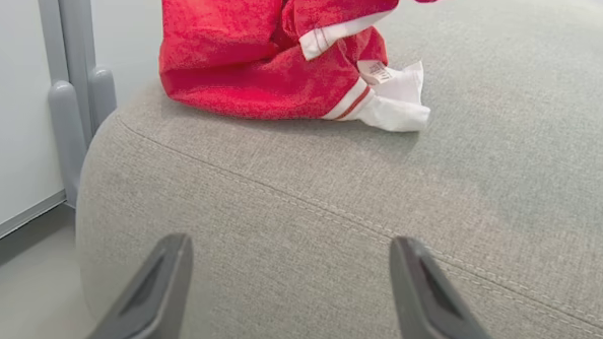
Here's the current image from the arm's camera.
Comparing how far the point at column 450, row 228 and the point at column 440, row 25 are from the camera, the farther is the point at column 440, row 25.
The point at column 193, row 210 has a depth from the camera of 35 cm.
distance from the point at column 450, row 228 to the point at column 193, row 210 is roughly 18 cm
